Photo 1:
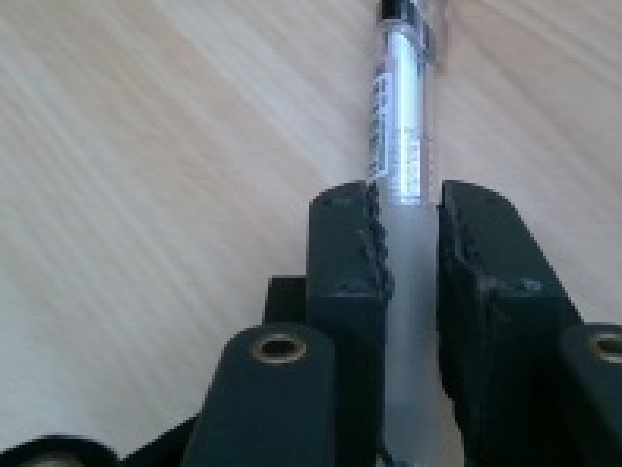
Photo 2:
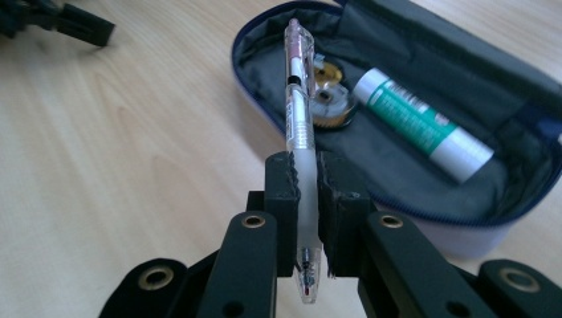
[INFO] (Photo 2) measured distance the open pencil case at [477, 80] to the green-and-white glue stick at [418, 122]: 49 mm
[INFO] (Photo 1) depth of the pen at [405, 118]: 112 mm
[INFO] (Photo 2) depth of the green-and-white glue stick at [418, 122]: 190 mm
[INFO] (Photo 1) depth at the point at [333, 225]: 89 mm
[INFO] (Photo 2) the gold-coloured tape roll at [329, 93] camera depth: 209 mm
